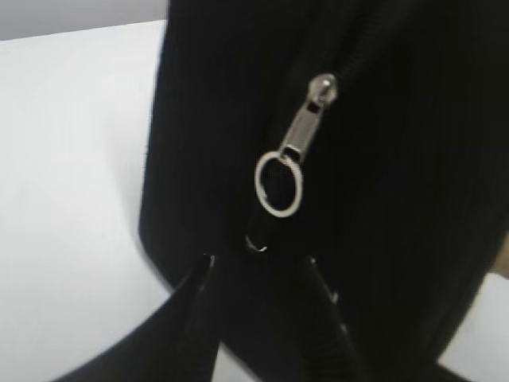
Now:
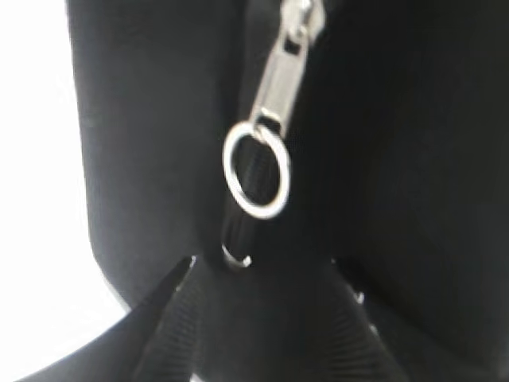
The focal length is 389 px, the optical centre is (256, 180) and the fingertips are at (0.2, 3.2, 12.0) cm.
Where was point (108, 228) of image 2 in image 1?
[156, 219]
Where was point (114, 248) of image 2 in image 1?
[160, 236]
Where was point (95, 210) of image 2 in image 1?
[147, 205]
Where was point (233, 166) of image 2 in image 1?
[262, 180]
